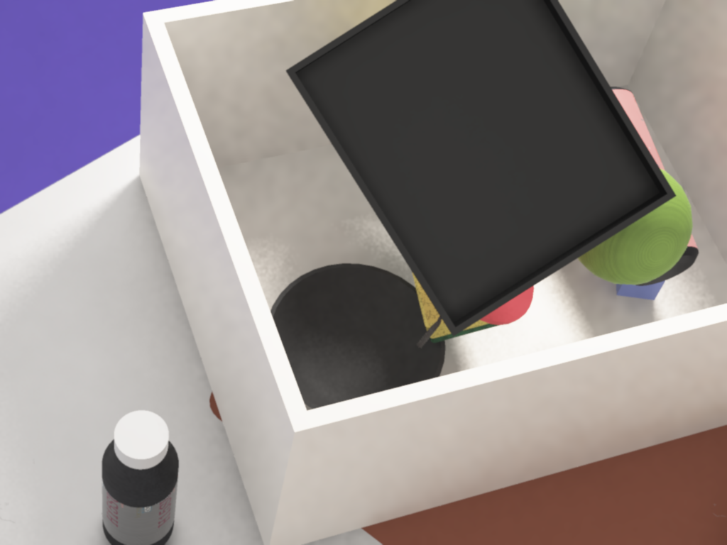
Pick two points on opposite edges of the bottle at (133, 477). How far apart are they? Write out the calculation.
Real span ≈ 4.3 cm
Endpoints: (101, 477), (177, 477)
Span in pixels = 177 − 101 = 76 px
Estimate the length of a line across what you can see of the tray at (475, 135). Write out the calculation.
Real span ≈ 15.5 cm
Endpoints: (369, 203), (594, 61)
Span in pixels = √((594 − 369)² + (203 − 61)²) = 266 px
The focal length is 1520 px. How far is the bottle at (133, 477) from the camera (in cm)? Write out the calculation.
Depth = focal length × real span ÷ span in pixels = 1520 × 4.3 ÷ 76 = 86.0 cm
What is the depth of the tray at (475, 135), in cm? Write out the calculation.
Depth = focal length × real span ÷ span in pixels = 1520 × 15.5 ÷ 266 = 88.6 cm
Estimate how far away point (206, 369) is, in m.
1.001
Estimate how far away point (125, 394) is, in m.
0.990
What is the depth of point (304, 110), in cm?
107.1
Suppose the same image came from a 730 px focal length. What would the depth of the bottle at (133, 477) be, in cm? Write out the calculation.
Depth = focal length × real span ÷ span in pixels = 730 × 4.3 ÷ 76 = 41.3 cm
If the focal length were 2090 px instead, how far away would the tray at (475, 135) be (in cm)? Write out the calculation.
Depth = focal length × real span ÷ span in pixels = 2090 × 15.5 ÷ 266 = 121.8 cm
